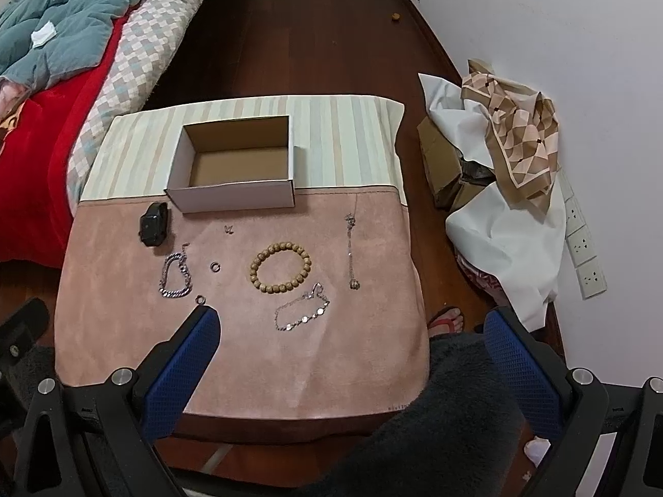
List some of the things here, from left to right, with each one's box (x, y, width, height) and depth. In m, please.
1. black watch: [139, 202, 30, 44]; 0.375 m
2. silver necklace: [159, 243, 33, 56]; 0.403 m
3. brown cardboard box: [165, 116, 129, 98]; 0.482 m
4. brown cardboard box: [418, 116, 44, 93]; 0.903 m
5. brown patterned bag: [462, 62, 97, 152]; 0.750 m

